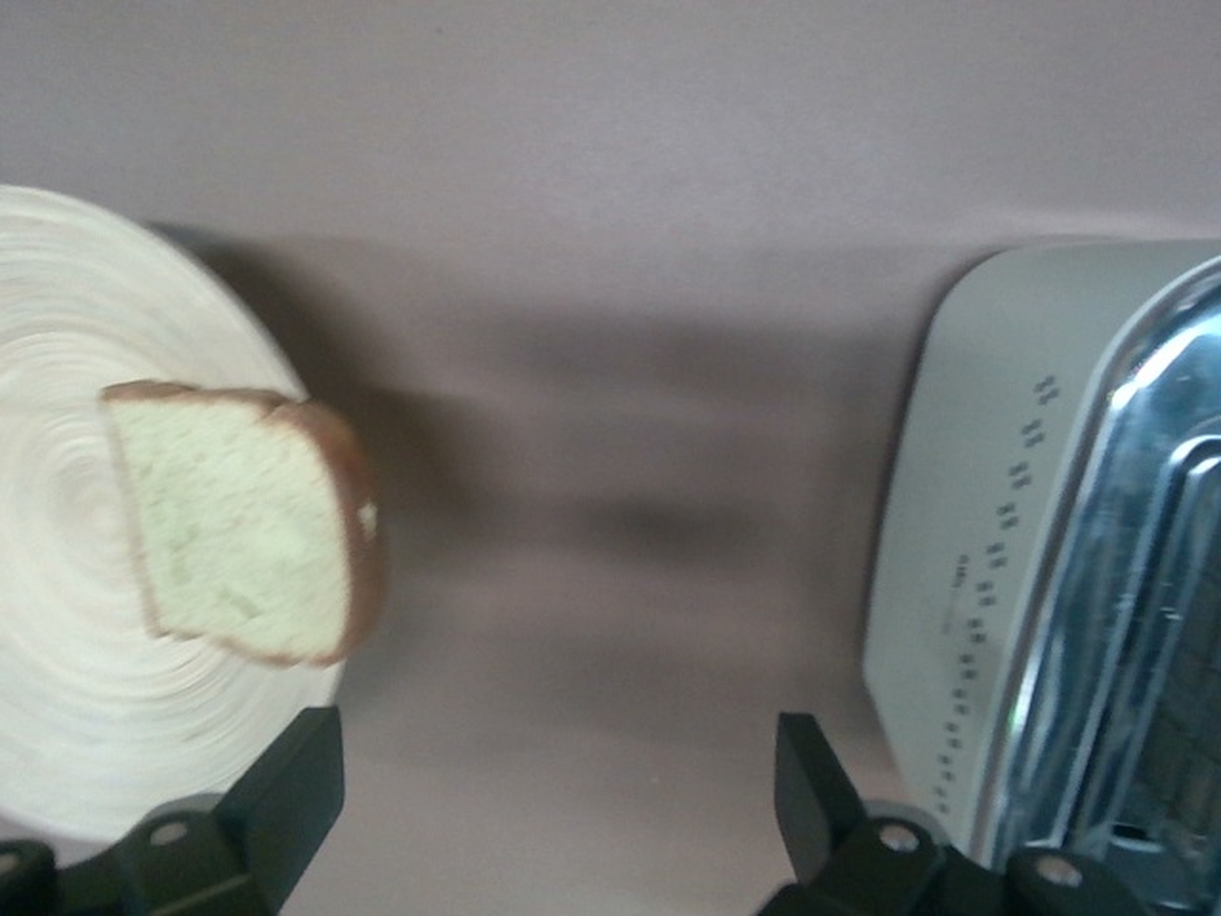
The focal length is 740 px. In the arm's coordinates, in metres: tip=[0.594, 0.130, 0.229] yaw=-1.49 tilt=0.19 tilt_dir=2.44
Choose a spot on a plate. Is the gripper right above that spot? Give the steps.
Plate: at (124, 720)
Spot straight below the gripper: (649, 465)
Error right in the image ~ -0.316 m
Error up in the image ~ -0.162 m
Image right, in the arm's axes = (cos(yaw), sin(yaw)) = (cos(-1.49), sin(-1.49)) = (0.081, -0.997)
Image up, in the arm's axes = (-sin(yaw), cos(yaw)) = (0.997, 0.081)
Move = error right * image right + error up * image up = -0.316 * (0.081, -0.997) + (-0.162) * (0.997, 0.081) = (-0.187, 0.302) m
Goal = tip + move = (0.594, 0.130) + (-0.187, 0.302) = (0.407, 0.432) m
Distance to move = sqrt((-0.187)**2 + 0.302**2) = 0.355 m
Lined up (within 0.02 m)? 0.355 >= 0.02, so no
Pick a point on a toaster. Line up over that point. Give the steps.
Toaster: at (1044, 634)
Spot straight below the gripper: (649, 465)
Error right in the image ~ 0.122 m
Error up in the image ~ 0.001 m
Image right, in the arm's axes = (cos(yaw), sin(yaw)) = (cos(-1.49), sin(-1.49)) = (0.081, -0.997)
Image up, in the arm's axes = (-sin(yaw), cos(yaw)) = (0.997, 0.081)
Move = error right * image right + error up * image up = 0.122 * (0.081, -0.997) + 0.001 * (0.997, 0.081) = (0.011, -0.122) m
Goal = tip + move = (0.594, 0.130) + (0.011, -0.122) = (0.605, 0.008) m
Distance to move = sqrt(0.011**2 + (-0.122)**2) = 0.122 m
Lined up already (within 0.02 m)? 0.122 >= 0.02, so no
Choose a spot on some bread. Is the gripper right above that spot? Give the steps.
Bread: at (248, 485)
Spot straight below the gripper: (649, 465)
Error right in the image ~ -0.187 m
Error up in the image ~ 0.001 m
Image right, in the arm's axes = (cos(yaw), sin(yaw)) = (cos(-1.49), sin(-1.49)) = (0.081, -0.997)
Image up, in the arm's axes = (-sin(yaw), cos(yaw)) = (0.997, 0.081)
Move = error right * image right + error up * image up = -0.187 * (0.081, -0.997) + 0.001 * (0.997, 0.081) = (-0.014, 0.187) m
Goal = tip + move = (0.594, 0.130) + (-0.014, 0.187) = (0.580, 0.317) m
Distance to move = sqrt((-0.014)**2 + 0.187**2) = 0.188 m
Lined up (within 0.02 m)? 0.188 >= 0.02, so no
